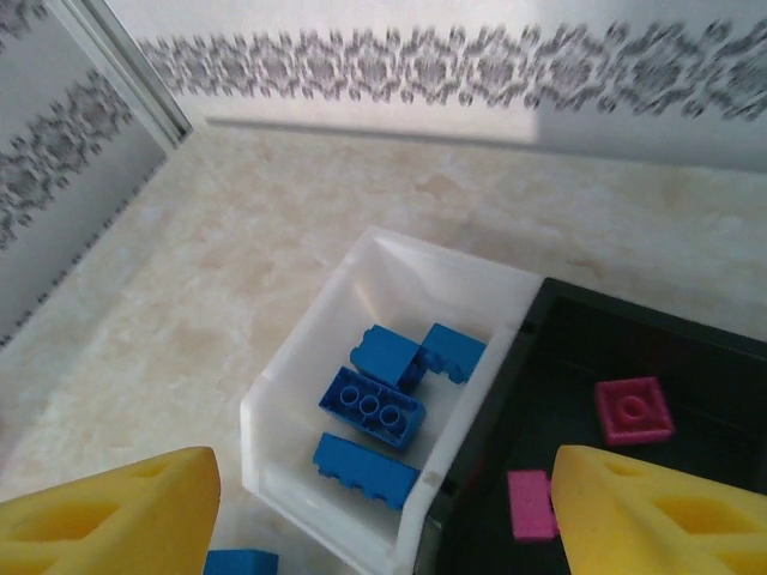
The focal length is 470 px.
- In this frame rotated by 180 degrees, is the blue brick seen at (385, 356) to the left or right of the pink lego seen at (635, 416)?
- right
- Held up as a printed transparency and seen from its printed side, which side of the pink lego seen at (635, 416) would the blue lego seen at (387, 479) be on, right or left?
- left
